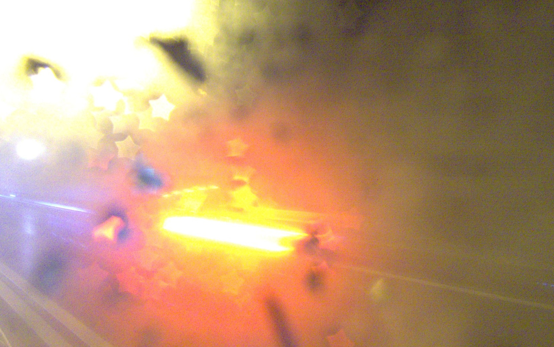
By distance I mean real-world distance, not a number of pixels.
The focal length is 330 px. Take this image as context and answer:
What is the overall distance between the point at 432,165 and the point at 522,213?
1444mm

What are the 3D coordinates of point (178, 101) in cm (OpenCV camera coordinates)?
(-313, -223, 1030)

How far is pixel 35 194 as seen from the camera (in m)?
20.1

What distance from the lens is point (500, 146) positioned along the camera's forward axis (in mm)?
5329

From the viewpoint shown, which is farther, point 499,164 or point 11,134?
point 11,134

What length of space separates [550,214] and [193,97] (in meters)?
8.62

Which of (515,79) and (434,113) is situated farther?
(434,113)

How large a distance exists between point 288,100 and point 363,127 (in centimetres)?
194

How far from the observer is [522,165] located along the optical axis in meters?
5.15

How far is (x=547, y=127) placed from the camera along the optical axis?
4958 mm

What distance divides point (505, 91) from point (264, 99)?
16.0ft

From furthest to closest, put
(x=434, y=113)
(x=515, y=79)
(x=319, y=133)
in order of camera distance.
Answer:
(x=319, y=133)
(x=434, y=113)
(x=515, y=79)

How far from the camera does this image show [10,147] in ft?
80.0

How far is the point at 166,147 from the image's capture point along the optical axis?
11.2m

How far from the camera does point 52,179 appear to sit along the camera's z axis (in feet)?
60.9

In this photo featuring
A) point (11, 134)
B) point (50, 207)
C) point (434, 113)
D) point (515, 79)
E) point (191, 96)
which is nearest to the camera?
point (515, 79)

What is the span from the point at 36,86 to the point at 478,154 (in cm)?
1534

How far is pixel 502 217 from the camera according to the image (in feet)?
17.2

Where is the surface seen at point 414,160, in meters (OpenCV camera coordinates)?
(2.49, -0.23, 6.09)

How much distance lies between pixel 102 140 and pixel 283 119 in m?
10.2

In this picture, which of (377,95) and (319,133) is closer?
(377,95)

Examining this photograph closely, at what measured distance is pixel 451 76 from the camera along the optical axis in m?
5.67

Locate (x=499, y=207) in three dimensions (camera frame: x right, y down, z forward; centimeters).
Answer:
(347, 51, 532)
